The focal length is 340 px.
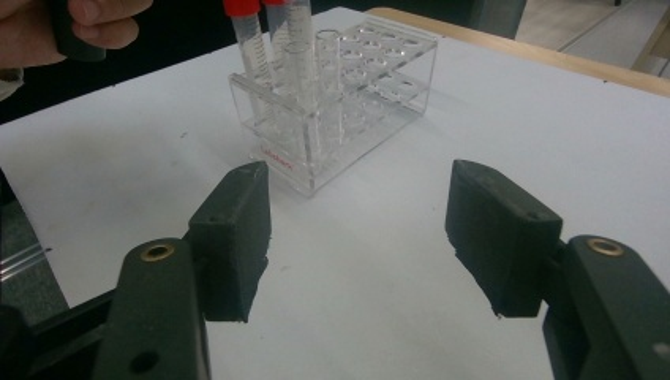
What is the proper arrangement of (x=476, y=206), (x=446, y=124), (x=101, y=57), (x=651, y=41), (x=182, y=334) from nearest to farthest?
(x=182, y=334), (x=476, y=206), (x=101, y=57), (x=446, y=124), (x=651, y=41)

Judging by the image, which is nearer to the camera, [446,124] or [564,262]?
[564,262]

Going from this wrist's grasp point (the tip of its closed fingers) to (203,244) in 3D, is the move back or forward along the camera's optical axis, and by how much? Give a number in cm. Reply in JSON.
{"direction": "back", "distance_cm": 3.9}

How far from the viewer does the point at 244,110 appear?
265 mm

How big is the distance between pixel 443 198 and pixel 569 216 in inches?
3.38

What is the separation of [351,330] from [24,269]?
1.28m

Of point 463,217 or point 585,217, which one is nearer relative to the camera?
point 463,217

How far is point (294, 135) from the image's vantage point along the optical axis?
22.9 cm

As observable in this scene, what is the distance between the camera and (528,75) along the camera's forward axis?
0.38 metres

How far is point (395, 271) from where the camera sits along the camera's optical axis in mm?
211

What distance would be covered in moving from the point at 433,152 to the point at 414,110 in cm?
6.2

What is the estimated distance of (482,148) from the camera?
293mm

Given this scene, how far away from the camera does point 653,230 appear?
0.741 feet

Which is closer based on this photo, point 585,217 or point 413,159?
point 585,217

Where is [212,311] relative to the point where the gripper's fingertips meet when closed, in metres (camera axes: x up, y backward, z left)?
(-0.021, 0.035, 0.036)

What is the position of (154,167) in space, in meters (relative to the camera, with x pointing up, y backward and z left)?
(0.019, -0.291, 0.153)

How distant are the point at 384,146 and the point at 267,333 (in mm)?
180

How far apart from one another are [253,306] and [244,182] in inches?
5.12

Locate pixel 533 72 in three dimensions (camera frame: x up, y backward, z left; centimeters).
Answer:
(13.4, -38.8, -22.6)

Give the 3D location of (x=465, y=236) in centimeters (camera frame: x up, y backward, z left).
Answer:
(-1.3, -9.4, -3.6)

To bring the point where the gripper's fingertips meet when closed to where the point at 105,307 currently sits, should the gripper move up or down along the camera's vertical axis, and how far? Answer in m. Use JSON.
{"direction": "down", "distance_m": 0.017}

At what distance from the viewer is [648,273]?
0.06 m

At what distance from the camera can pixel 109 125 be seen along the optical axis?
0.34 metres

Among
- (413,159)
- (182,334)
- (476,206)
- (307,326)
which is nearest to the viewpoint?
(182,334)

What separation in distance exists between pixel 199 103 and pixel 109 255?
192mm

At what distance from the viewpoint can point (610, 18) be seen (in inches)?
93.76

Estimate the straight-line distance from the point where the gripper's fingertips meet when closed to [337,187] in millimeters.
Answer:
152
